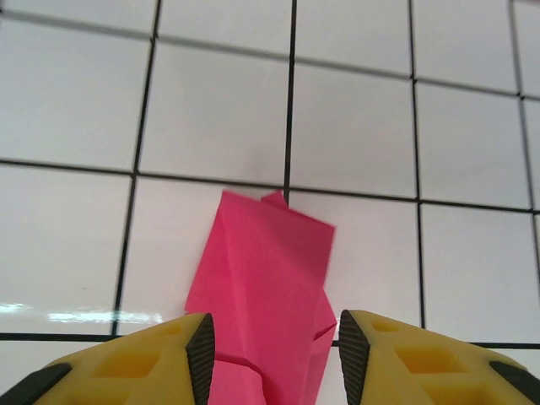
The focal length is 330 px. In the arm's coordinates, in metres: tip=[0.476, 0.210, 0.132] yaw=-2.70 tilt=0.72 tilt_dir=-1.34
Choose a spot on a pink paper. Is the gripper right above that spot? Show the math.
Pink paper: pixel (265, 271)
Going straight down, the gripper lands at: (242, 305)
Gap right in the image ≈ 0.015 m
Gap up in the image ≈ 0.022 m
Image right, in the arm's axes = (cos(yaw), sin(yaw)) = (cos(-2.70), sin(-2.70)) = (-0.904, -0.427)
Image up, in the arm's axes = (-sin(yaw), cos(yaw)) = (0.427, -0.904)
Move = gap right × image right + gap up × image up = 0.015 × (-0.904, -0.427) + 0.022 × (0.427, -0.904) = (-0.004, -0.026) m
Target = tip + move = (0.476, 0.210) + (-0.004, -0.026) = (0.472, 0.184) m
Distance to move = √((-0.004)² + (-0.026)²) = 0.026 m
Lined up (within 0.02 m)? 0.026 ≥ 0.02, so no
